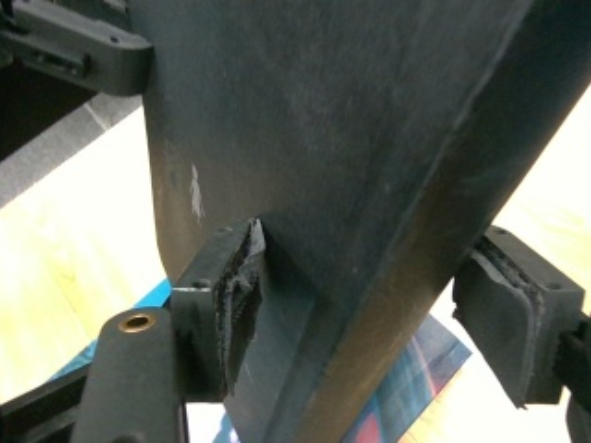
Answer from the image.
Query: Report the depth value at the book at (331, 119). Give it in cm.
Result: That's 6.6 cm.
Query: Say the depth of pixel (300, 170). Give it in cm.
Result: The camera is 7.8 cm from pixel (300, 170).
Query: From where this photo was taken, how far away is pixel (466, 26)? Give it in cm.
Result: Roughly 4.2 cm.
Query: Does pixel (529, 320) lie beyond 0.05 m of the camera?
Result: Yes
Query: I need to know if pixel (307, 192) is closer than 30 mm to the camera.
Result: No
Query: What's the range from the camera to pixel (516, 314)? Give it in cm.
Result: 6.9 cm, roughly.
